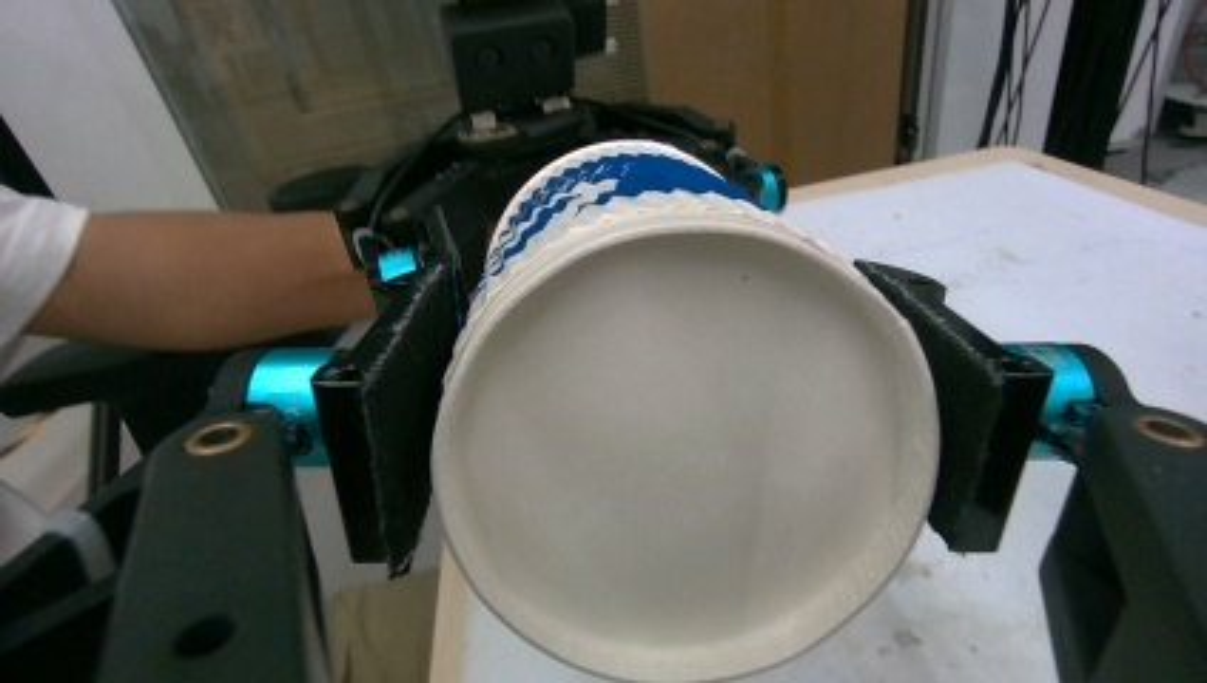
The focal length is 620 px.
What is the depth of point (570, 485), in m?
0.08
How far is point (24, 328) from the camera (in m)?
0.34
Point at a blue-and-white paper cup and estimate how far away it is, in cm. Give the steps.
Pixel: (684, 448)
Opposite edges: (530, 641), (805, 236)
Apparent span = sqrt((805 - 530)**2 + (641 - 236)**2) = 490 px
Physical span ~ 6.1 cm
Depth = focal length * physical span / apparent span = 620 * 6.1 / 490 = 7.7 cm
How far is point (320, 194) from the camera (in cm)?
182.2
